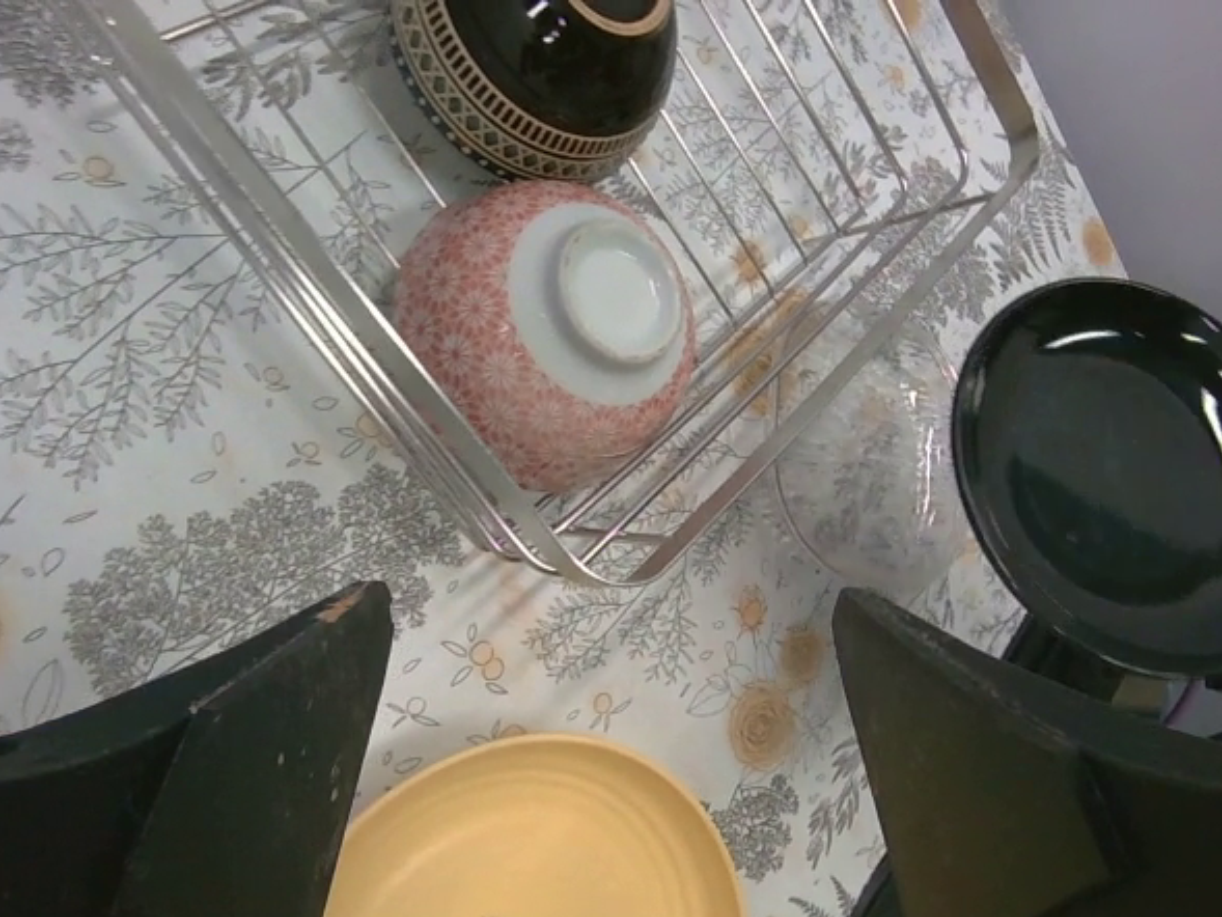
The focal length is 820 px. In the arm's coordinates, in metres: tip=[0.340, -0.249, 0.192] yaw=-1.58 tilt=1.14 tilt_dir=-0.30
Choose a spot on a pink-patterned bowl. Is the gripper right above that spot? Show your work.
Pink-patterned bowl: at (544, 312)
Going straight down, the gripper lands at: (360, 626)
Gap right in the image ≈ 0.029 m
Gap up in the image ≈ 0.096 m
Image right, in the arm's axes = (cos(yaw), sin(yaw)) = (cos(-1.58), sin(-1.58)) = (-0.009, -1.000)
Image up, in the arm's axes = (-sin(yaw), cos(yaw)) = (1.000, -0.009)
Move = gap right · image right + gap up · image up = 0.029 · (-0.009, -1.000) + 0.096 · (1.000, -0.009) = (0.096, -0.030) m
New position = tip + move = (0.340, -0.249) + (0.096, -0.030) = (0.436, -0.279) m
Distance to move = √(0.096² + (-0.030)²) = 0.101 m
Lined up (within 0.02 m)? 0.101 ≥ 0.02, so no
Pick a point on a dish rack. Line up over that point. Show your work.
Dish rack: at (774, 254)
Going straight down, the gripper lands at: (360, 626)
Gap right in the image ≈ 0.196 m
Gap up in the image ≈ 0.194 m
Image right, in the arm's axes = (cos(yaw), sin(yaw)) = (cos(-1.58), sin(-1.58)) = (-0.009, -1.000)
Image up, in the arm's axes = (-sin(yaw), cos(yaw)) = (1.000, -0.009)
Move = gap right · image right + gap up · image up = 0.196 · (-0.009, -1.000) + 0.194 · (1.000, -0.009) = (0.192, -0.198) m
New position = tip + move = (0.340, -0.249) + (0.192, -0.198) = (0.532, -0.447) m
Distance to move = √(0.192² + (-0.198)²) = 0.276 m
Lined up before the move (within 0.02 m)? 0.276 ≥ 0.02, so no
